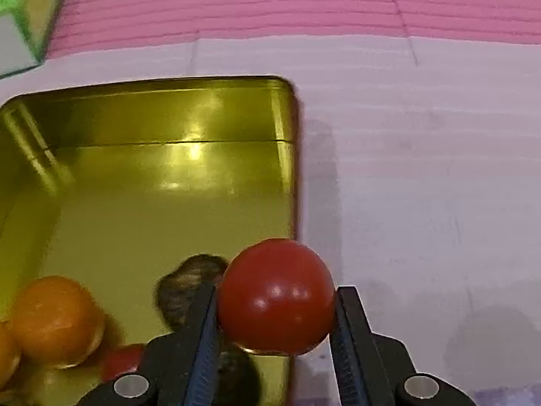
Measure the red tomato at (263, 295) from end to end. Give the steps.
Real size ≈ 2.8 cm
Edge pixels: (217, 294), (333, 297)
Size in the image = √((333 − 217)² + (297 − 294)²) = 116 px
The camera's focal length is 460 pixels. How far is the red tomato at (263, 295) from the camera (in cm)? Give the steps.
Distance = focal length × real size ÷ size in the image = 460 × 2.8 ÷ 116 = 11.1 cm
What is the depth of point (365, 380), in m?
0.082
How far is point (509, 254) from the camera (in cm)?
20.5
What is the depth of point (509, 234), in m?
0.213
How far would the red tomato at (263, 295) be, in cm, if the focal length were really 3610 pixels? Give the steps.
Distance = focal length × real size ÷ size in the image = 3610 × 2.8 ÷ 116 = 87.1 cm
